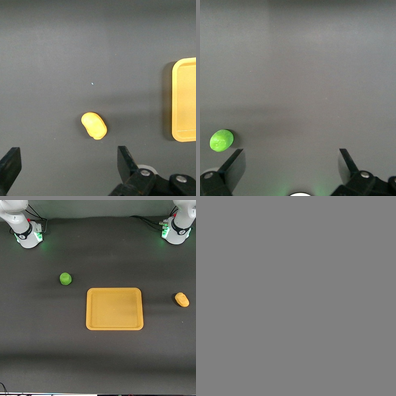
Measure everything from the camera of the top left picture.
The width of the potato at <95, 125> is 2 in.
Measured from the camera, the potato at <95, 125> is 20 in away.
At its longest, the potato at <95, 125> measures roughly 3 in.
